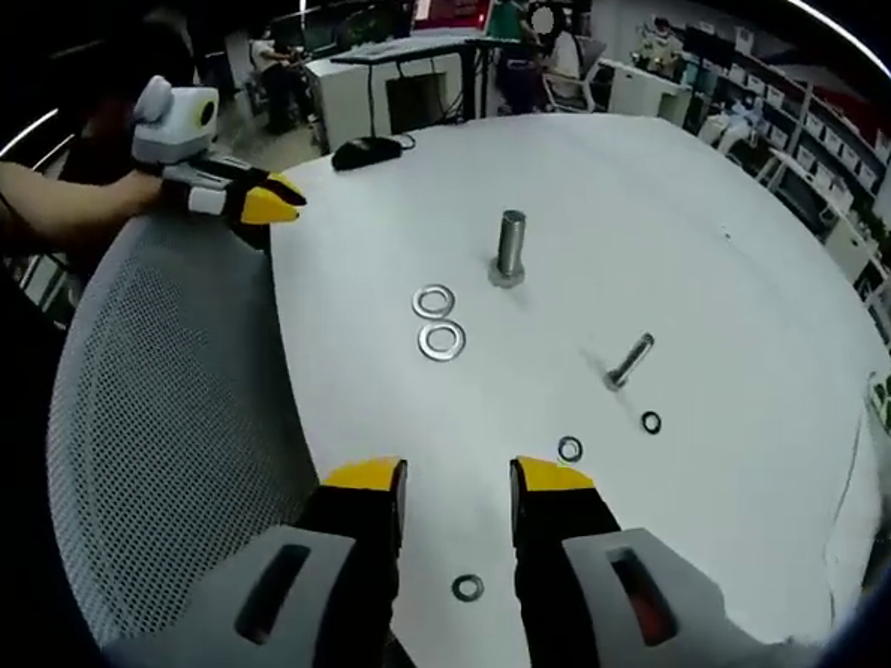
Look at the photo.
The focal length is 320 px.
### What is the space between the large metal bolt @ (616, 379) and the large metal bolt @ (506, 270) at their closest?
~0.11 m

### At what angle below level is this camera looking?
~56°

